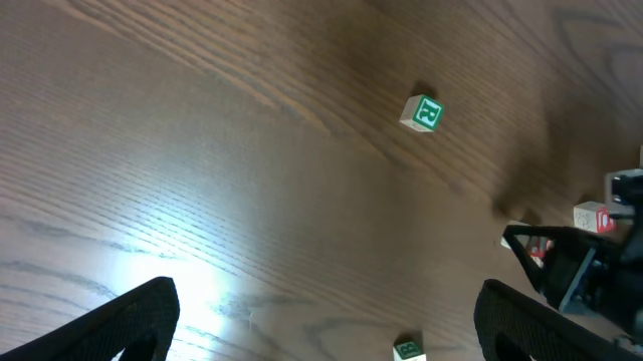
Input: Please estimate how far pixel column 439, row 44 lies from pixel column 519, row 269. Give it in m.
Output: 0.309 meters
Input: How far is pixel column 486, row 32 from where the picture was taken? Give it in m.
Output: 0.377 meters
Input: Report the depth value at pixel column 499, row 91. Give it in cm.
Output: 39.1 centimeters
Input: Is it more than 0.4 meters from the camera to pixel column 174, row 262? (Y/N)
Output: N
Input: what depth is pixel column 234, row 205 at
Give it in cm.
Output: 34.0 centimeters
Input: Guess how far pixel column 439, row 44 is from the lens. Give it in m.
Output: 0.366 meters
